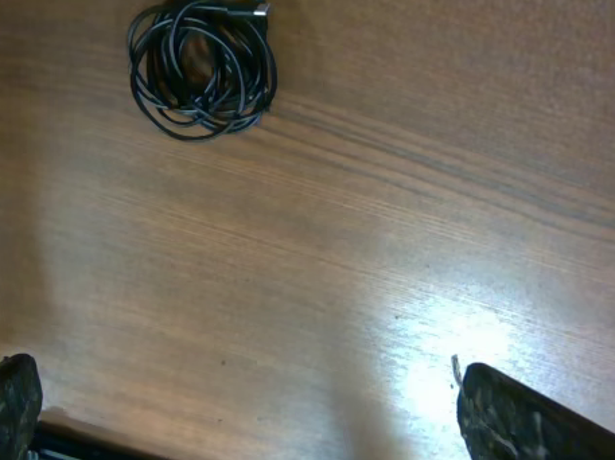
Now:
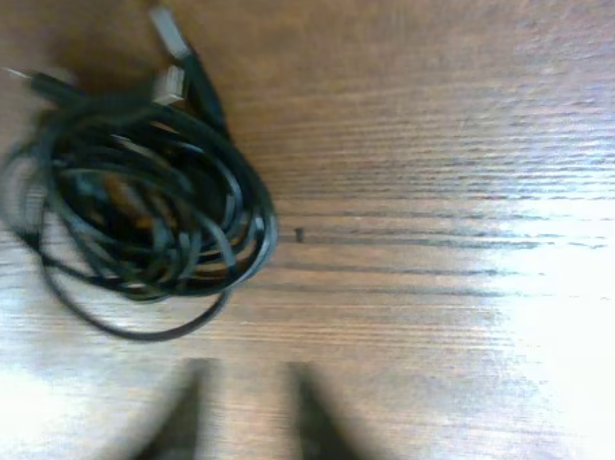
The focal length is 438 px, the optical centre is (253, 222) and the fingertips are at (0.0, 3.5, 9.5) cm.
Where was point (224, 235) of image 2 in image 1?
[245, 91]
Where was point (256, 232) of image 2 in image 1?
[260, 97]
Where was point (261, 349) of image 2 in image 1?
[220, 175]
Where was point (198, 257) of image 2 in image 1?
[222, 100]
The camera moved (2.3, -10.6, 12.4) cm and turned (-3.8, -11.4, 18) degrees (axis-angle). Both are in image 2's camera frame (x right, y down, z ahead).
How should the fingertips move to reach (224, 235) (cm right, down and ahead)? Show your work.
Same point in image 1: (245, 91)
Lens distortion: small
Without the rotation = (245, 91) rotated by (3.8, 11.4, -18) degrees = (286, 53)
Shift in y = 53 - 235 = -182 px
Pixels from centre = 53 - 222 = -169 px
Depth = (focal length * move down - pixels from centre * move ahead) / shift = (438 * (-10.6) - (-169) * 12.4) / (-182) = (-4642.8 - (-2095.6)) / (-182) = -2547.2 / (-182) = 14.0 cm
Right of the camera = (x - centre x) * depth / focal length = (224 - 253) * 14.0 / 438 = -0.9 cm
Down from the camera = (y - centre y) * depth / focal length = (235 - 222) * 14.0 / 438 = 0.4 cm
Offset = (right, down, depth) - fingertips = (-0.9, 0.4, 14.0) - (0.0, 3.5, 9.5) = (-0.9, -3.1, 4.5) cm
Between the fingers? no
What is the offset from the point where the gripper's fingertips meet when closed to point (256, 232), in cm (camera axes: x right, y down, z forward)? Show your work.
Same point in image 1: (260, 97)
Lens distortion: small
Without the rotation = (260, 97) rotated by (3.8, 11.4, -18) degrees = (303, 54)
Shift in y = 54 - 232 = -178 px
Pixels from centre = 54 - 222 = -168 px
Depth = (focal length * move down - pixels from centre * move ahead) / shift = (438 * (-10.6) - (-168) * 12.4) / (-178) = (-4642.8 - (-2083.2)) / (-178) = -2559.6 / (-178) = 14.4 cm
Right of the camera = (x - centre x) * depth / focal length = (256 - 253) * 14.4 / 438 = 0.1 cm
Down from the camera = (y - centre y) * depth / focal length = (232 - 222) * 14.4 / 438 = 0.3 cm
Offset = (right, down, depth) - fingertips = (0.1, 0.3, 14.4) - (0.0, 3.5, 9.5) = (0.1, -3.2, 4.9) cm
Between the fingers? no
